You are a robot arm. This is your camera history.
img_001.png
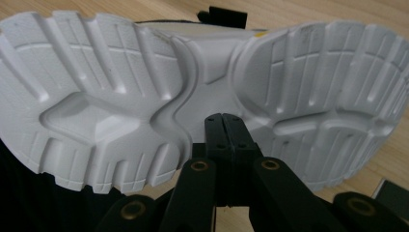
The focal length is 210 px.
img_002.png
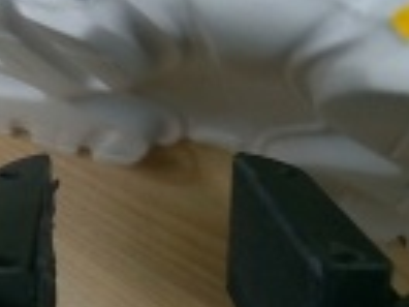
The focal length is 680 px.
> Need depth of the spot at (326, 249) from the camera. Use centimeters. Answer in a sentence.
From the viewpoint of this photo, the spot at (326, 249) is 8.1 cm away.
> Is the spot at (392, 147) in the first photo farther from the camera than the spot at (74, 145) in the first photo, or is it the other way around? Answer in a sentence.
From the camera's viewpoint, the farther of the spot at (392, 147) in the first photo and the spot at (74, 145) in the first photo is the spot at (392, 147) in the first photo.
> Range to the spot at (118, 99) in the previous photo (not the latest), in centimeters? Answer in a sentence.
The depth at the spot at (118, 99) in the previous photo (not the latest) is 8.6 cm.
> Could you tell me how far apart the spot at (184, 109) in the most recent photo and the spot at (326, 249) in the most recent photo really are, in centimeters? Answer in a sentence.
Going straight from the spot at (184, 109) in the most recent photo to the spot at (326, 249) in the most recent photo covers 6.3 cm.
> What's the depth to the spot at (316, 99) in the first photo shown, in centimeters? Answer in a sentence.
The spot at (316, 99) in the first photo shown has a depth from the camera of 9.7 cm.
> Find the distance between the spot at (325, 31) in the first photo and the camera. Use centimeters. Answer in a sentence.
The spot at (325, 31) in the first photo has a depth from the camera of 8.1 cm.
